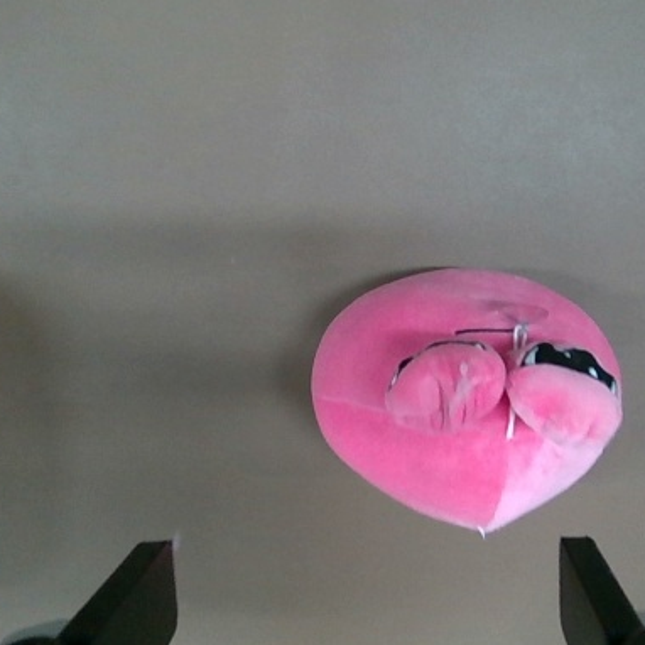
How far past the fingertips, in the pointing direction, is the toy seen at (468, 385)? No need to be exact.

5 inches.

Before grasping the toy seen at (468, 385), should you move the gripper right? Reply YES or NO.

YES.

